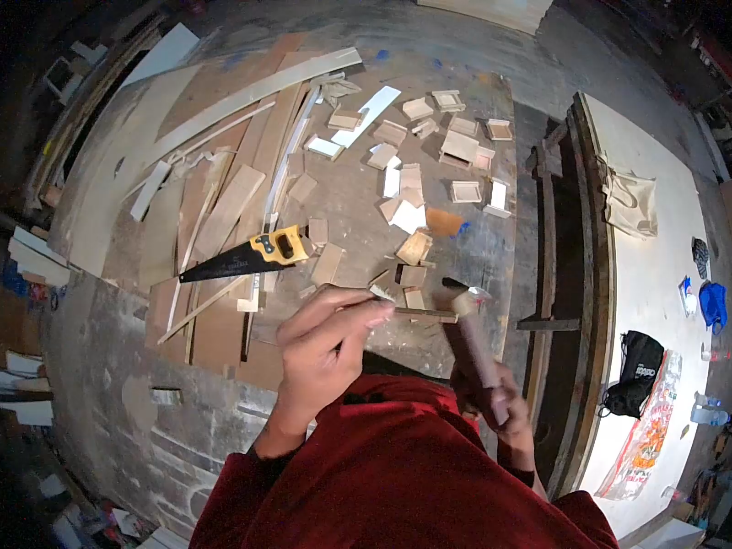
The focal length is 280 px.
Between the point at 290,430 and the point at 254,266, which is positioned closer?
the point at 290,430

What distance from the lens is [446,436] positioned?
0.33 metres

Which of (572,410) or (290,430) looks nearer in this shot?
(290,430)

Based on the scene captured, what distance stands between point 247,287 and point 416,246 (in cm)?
44.9

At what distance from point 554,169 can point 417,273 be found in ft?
4.09

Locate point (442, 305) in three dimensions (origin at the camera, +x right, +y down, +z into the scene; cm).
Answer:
(20.3, 8.4, 73.3)

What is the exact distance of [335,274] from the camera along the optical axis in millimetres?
734

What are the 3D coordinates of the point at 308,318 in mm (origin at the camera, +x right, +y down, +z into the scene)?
(-45, 34, 218)

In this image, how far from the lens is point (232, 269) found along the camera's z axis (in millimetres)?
671

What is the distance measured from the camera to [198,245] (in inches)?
27.53

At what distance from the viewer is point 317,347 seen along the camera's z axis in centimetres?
21.0

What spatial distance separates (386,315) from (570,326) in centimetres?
115.5

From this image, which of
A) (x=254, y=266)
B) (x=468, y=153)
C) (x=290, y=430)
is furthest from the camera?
(x=468, y=153)

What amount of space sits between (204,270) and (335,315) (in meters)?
0.63

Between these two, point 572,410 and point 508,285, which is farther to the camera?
point 572,410

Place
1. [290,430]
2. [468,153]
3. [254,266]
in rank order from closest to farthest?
1. [290,430]
2. [254,266]
3. [468,153]

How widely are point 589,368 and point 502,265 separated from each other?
0.60 meters

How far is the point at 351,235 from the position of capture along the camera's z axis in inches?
29.87

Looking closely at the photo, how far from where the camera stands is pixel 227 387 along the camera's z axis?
4.336 feet

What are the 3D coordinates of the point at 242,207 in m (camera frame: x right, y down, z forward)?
(-0.339, -0.178, 0.701)

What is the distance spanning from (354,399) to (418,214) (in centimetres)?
49.9

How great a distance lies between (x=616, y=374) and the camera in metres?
0.66

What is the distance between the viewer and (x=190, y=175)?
0.75m
